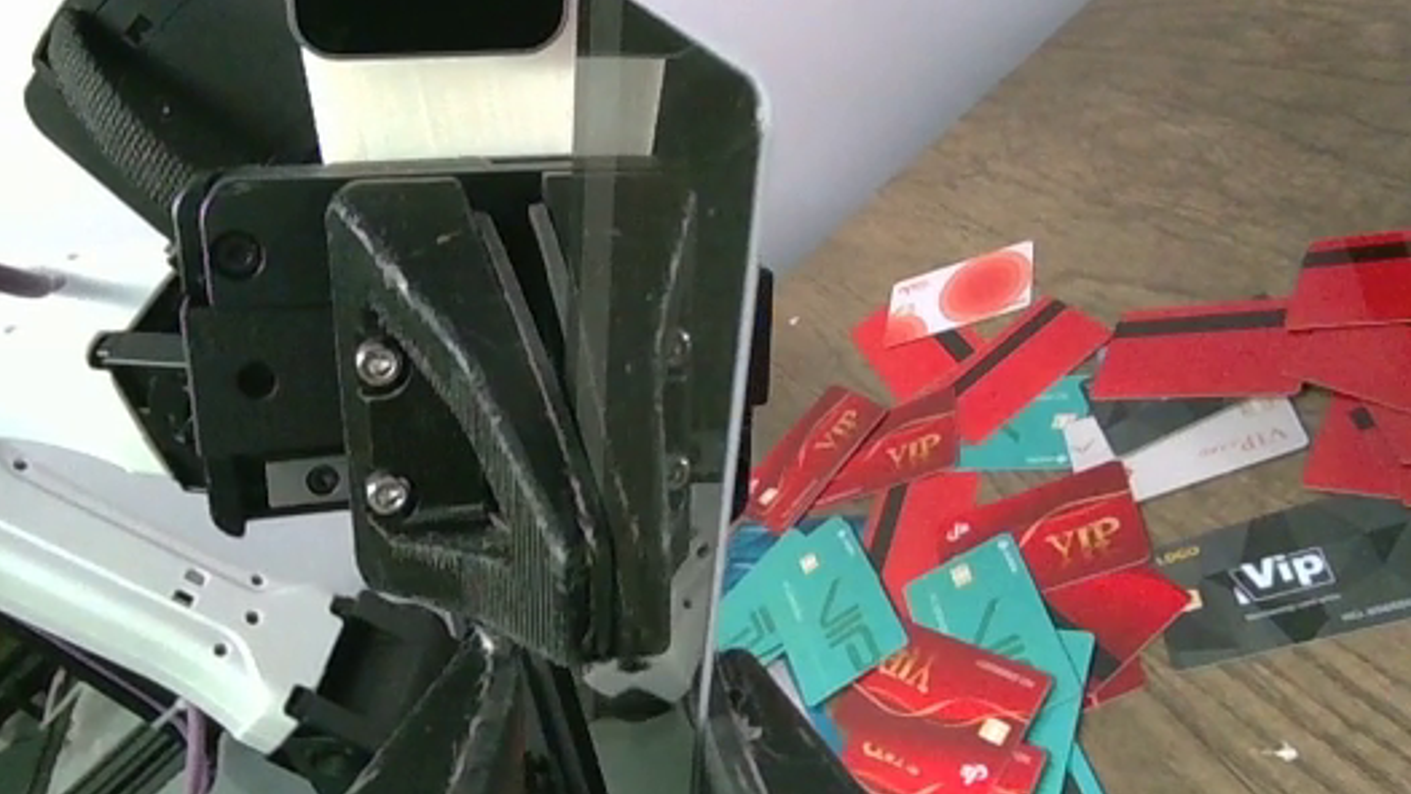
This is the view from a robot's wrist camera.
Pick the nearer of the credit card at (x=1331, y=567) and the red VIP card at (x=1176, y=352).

The credit card.

